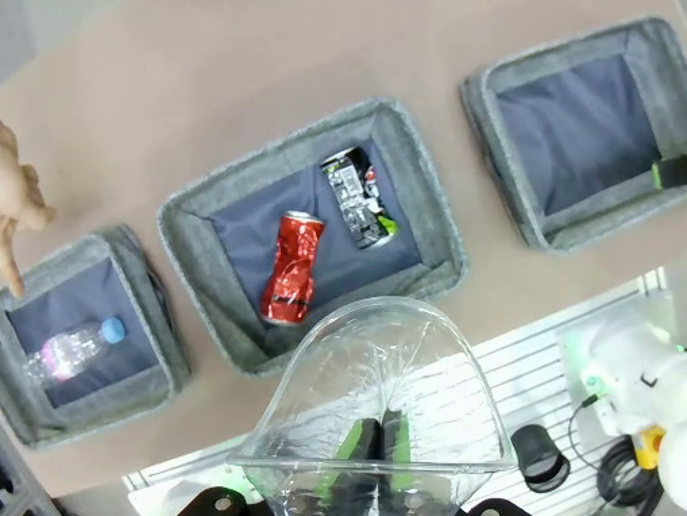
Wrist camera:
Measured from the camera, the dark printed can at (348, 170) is 504 millimetres away.
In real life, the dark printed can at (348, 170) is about 108 millimetres long.
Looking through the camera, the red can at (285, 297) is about 545 millimetres away.
